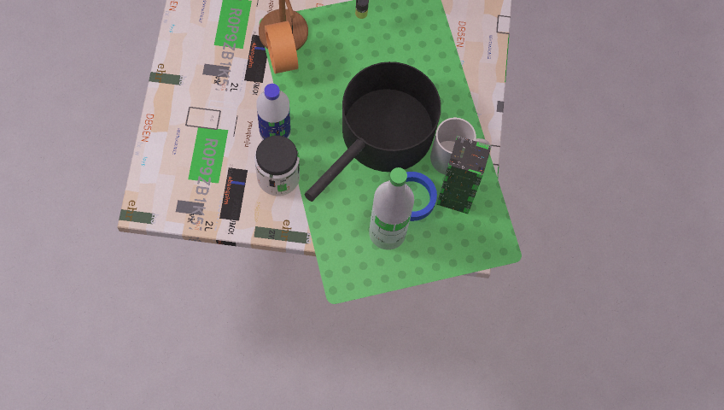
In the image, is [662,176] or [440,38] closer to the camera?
[440,38]

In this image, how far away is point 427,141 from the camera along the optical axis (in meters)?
2.150

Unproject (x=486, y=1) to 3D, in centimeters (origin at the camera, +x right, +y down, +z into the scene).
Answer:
(27.7, -45.5, 238.2)

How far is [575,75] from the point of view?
10.040ft

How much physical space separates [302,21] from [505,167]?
86.5 cm

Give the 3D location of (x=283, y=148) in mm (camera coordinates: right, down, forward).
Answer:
(-156, -112, 2101)

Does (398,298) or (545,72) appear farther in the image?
(545,72)

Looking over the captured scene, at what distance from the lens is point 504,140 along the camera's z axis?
2977 mm

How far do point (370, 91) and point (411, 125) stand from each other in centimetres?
11.7

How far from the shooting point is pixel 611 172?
2.956m

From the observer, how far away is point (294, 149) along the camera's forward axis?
2.101m

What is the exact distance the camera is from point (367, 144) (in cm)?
211.8

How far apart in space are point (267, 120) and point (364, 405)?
907 mm

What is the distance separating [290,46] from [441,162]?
0.387 m

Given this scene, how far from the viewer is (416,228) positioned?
218.0 cm

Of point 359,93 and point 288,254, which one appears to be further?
point 288,254

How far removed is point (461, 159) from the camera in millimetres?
2013
